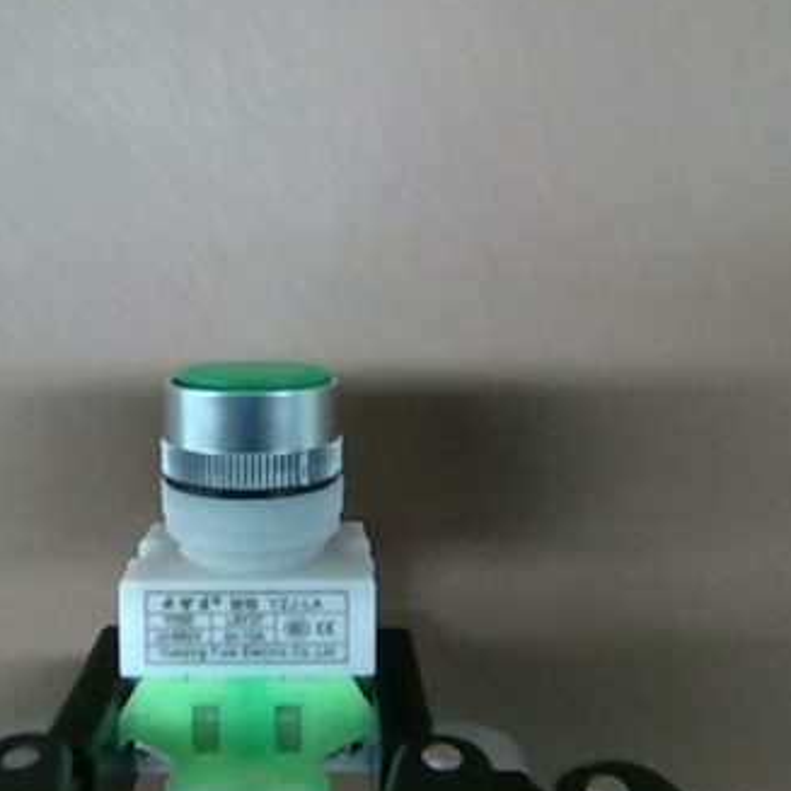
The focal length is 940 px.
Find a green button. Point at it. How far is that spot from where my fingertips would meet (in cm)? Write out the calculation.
Where the fingertips would meet: at (253, 684), depth ~ 16.4 cm
Green button: at (296, 378), depth ~ 13.7 cm
Ahead = object depth - fingertip depth = 13.7 - 16.4 = -2.7 cm
Right of the fingertips ~ 0.8 cm
Down from the fingertips ~ -5.5 cm
Straight-line distance = sqrt(ahead**2 + right**2 + down**2) = sqrt((-2.7)**2 + 0.8**2 + (-5.5)**2) = 6.2 cm
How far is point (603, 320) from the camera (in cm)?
17.0
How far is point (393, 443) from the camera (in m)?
0.170
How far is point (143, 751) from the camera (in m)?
0.131
